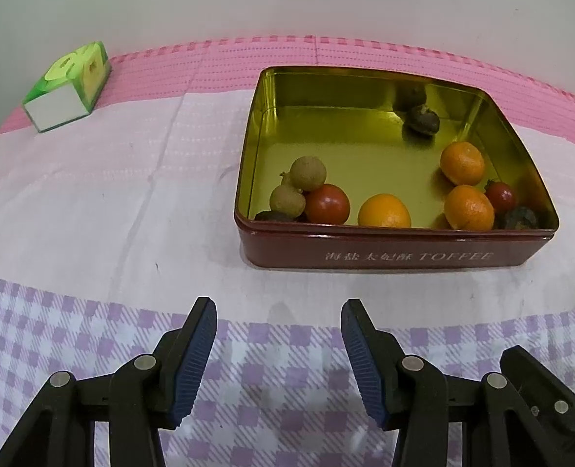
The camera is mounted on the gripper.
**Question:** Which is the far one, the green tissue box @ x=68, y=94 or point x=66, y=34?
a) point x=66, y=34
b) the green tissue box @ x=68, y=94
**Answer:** a

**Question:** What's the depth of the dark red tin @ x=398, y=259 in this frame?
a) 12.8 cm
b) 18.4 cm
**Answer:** b

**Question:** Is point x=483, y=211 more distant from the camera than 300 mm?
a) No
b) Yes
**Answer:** a

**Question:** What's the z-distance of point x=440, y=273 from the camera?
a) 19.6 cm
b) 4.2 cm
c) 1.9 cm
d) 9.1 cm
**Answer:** a

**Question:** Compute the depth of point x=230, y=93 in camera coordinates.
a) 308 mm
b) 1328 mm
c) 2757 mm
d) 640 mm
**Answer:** a

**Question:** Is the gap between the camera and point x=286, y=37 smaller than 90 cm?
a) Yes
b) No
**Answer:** a

